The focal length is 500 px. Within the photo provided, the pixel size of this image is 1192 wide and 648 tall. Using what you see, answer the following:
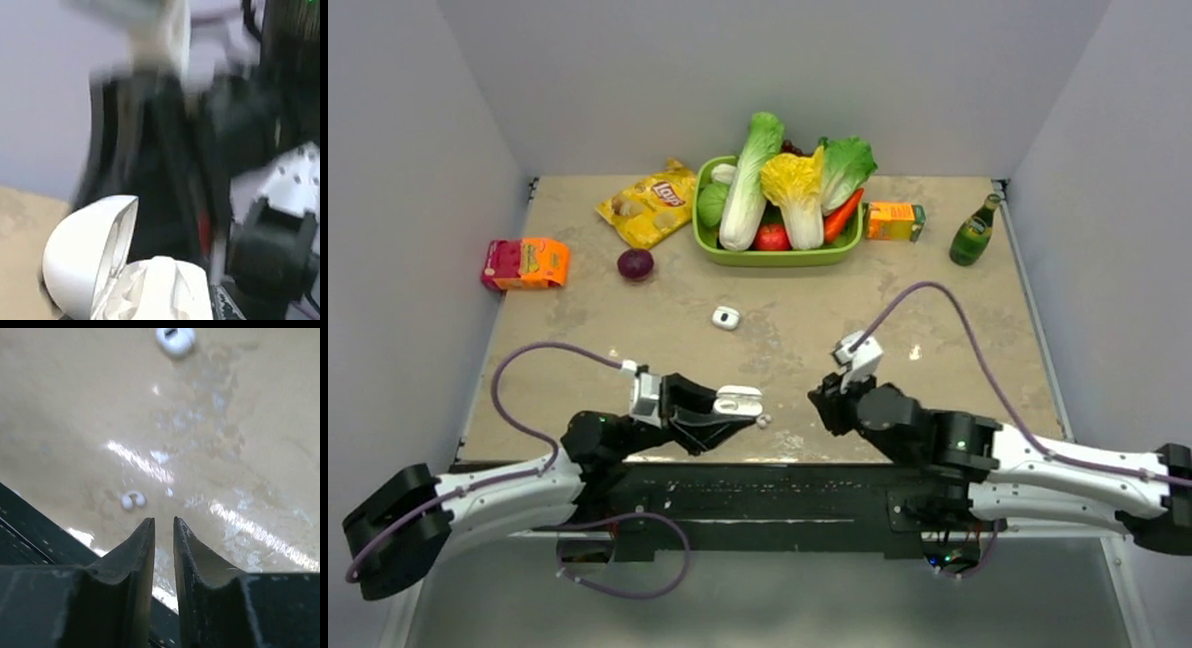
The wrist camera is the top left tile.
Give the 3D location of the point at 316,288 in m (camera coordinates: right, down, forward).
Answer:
(0.208, 0.170, 0.640)

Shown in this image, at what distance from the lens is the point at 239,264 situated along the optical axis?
0.453 m

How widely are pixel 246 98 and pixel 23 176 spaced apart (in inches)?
24.00

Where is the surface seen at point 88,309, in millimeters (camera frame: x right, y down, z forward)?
(-14, 29, 96)

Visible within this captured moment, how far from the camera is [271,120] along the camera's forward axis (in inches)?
10.61

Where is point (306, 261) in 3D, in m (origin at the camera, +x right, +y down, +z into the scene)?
(0.133, 0.092, 0.441)

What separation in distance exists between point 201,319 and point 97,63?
2.235 ft

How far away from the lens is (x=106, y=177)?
0.257m

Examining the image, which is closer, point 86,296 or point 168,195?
point 86,296

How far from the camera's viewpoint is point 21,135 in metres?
0.801

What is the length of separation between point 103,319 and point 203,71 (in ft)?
2.130

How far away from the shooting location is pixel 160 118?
22.7cm

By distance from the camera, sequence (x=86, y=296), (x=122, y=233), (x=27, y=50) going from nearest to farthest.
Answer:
(x=86, y=296), (x=122, y=233), (x=27, y=50)

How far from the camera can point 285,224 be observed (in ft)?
1.504

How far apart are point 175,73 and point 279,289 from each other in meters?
0.279

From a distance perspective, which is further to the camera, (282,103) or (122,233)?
(282,103)

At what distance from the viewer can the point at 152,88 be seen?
0.748 ft

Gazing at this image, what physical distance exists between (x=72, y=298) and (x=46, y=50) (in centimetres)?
70.1

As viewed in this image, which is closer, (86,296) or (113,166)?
(86,296)

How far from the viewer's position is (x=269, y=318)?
47.5 cm

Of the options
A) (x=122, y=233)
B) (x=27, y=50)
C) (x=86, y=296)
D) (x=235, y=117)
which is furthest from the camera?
(x=27, y=50)

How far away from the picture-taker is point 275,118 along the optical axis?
270mm

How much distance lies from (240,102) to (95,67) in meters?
0.508
